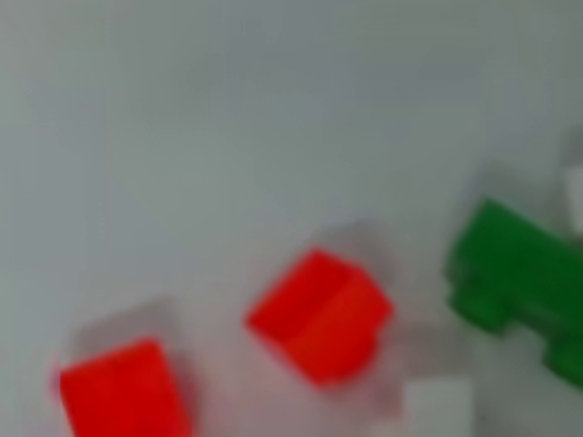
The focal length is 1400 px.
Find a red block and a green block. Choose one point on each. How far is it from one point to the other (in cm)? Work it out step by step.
Red block: at (325, 315), depth ≈ 19.4 cm
Green block: at (514, 273), depth ≈ 19.2 cm
Difference across the image ≈ 2.6 cm
Depth difference = 19.4 − 19.2 = 0.2 cm
Distance = √(difference across the image² + depth difference²) = √(2.6² + 0.2²) = 2.6 cm
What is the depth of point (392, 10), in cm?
21.2
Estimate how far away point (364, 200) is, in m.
0.208
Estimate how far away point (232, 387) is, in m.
0.206
